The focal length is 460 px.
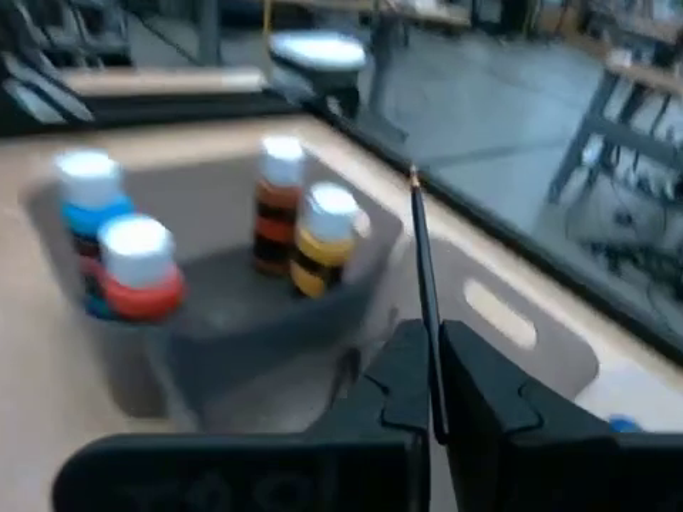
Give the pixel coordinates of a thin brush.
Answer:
(423, 278)

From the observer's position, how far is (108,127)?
1.674ft

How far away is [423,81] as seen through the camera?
343.7 centimetres

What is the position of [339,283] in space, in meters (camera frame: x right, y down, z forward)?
(-0.001, 0.019, 0.309)

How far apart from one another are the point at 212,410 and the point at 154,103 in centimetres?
42.2

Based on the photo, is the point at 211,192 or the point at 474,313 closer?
the point at 474,313

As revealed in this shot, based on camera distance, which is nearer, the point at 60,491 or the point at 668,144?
the point at 60,491

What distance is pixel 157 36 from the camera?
2764mm

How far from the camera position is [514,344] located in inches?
10.79

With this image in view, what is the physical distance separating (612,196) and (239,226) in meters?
2.664

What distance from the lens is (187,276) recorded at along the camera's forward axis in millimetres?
359

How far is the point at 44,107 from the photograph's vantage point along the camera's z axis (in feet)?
1.566

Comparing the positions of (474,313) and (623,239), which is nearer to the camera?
(474,313)

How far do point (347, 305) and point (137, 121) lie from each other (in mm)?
366

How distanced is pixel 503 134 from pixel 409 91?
0.752 metres

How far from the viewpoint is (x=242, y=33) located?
2.584 m

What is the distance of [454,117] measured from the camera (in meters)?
3.063

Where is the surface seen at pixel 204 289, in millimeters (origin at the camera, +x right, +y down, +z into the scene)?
(-100, 25, 351)
